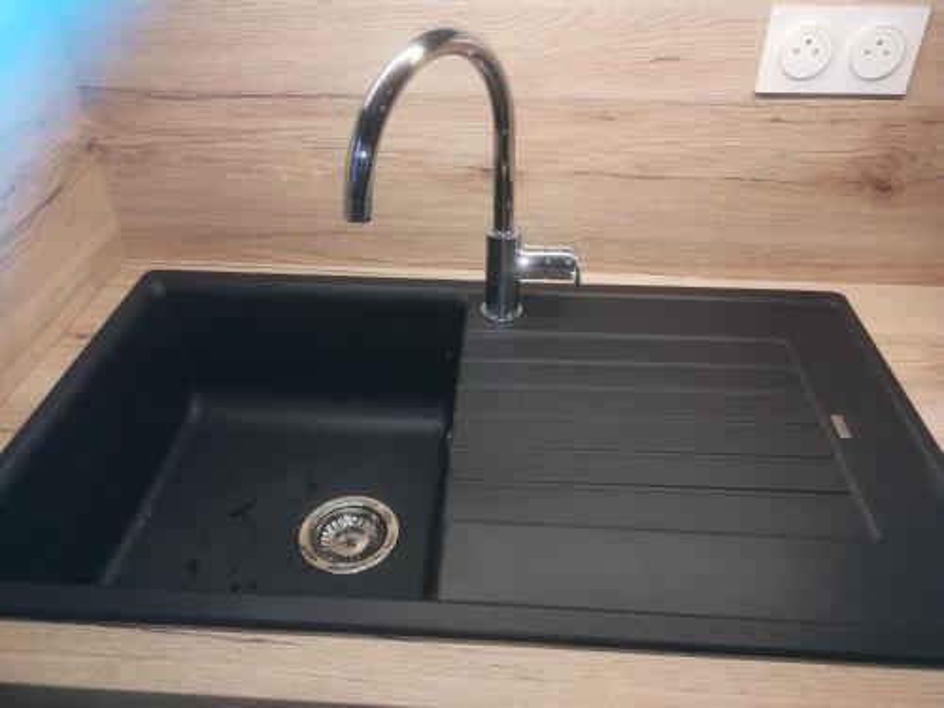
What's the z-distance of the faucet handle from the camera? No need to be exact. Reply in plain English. 119 centimetres or so.
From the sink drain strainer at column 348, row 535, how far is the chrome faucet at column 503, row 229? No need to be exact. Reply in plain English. Roughly 38 centimetres in a straight line.
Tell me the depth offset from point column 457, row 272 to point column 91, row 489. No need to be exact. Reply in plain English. Close to -19 centimetres.
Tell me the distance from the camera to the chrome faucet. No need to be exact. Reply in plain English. Roughly 117 centimetres from the viewpoint.
